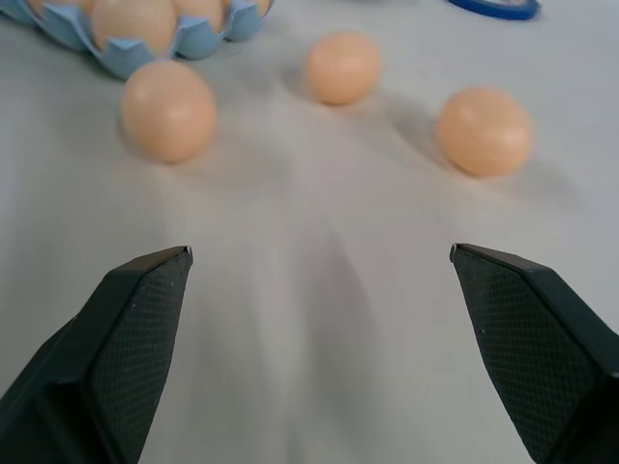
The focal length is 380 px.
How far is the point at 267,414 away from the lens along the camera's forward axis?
12.0 centimetres

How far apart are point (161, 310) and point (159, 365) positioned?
11mm

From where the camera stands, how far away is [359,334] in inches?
5.54

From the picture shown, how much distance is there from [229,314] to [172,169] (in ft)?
0.265

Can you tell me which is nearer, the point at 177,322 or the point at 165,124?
the point at 177,322

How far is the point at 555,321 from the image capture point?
0.211 ft

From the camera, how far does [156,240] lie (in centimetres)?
15.5

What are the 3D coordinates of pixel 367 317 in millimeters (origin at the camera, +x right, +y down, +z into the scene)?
(24, 33, 146)

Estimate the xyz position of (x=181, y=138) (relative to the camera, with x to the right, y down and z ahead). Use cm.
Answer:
(-5.3, -4.0, 16.4)

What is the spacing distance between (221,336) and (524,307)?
97 millimetres

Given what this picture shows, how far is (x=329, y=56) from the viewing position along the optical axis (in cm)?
20.3

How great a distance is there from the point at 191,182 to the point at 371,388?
0.118 meters

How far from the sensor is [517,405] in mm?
73

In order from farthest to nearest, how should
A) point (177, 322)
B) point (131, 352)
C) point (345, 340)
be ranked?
point (345, 340), point (177, 322), point (131, 352)

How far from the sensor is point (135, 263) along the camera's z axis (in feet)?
0.269

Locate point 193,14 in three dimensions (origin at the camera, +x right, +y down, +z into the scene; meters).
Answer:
(-0.062, -0.121, 0.211)

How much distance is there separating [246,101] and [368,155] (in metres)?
0.078

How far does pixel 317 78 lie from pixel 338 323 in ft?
0.446

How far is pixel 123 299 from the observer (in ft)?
0.221

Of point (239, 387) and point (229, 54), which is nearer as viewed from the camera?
point (239, 387)

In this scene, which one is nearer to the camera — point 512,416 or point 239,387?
point 512,416

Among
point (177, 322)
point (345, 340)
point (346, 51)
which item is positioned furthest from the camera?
point (346, 51)

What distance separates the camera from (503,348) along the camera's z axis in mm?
79
